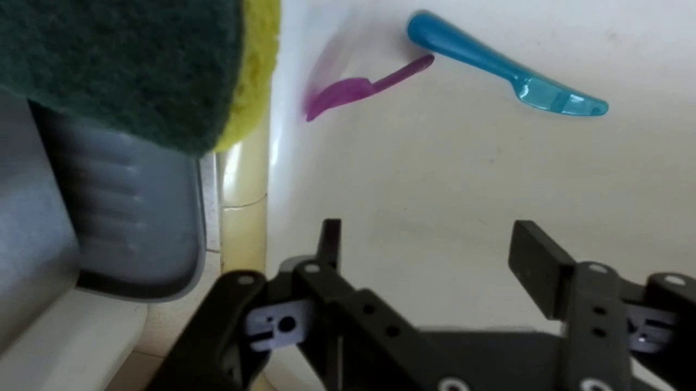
Please verify whether the lens is less than 2 inches from the green-and-yellow sponge at (136,65).
No
In terms of distance from the camera, does the point at (598,321) exceed the dark dish rack at (125,228)?
No
So how far away from us is the blue knife at (473,53) in this picture? Answer in inches.
About 12.0 inches
If you measured straight from the dark dish rack at (125,228) to the green-and-yellow sponge at (136,65) with a ruler, what would you get? Answer in inches.
About 3.7 inches
What's the camera's distance to the purple spoon at (339,95)? Answer in inches.
About 13.3 inches
Give me the direct distance from the purple spoon at (339,95) to the blue knife at (473,53). Answer in inches.
About 4.4 inches
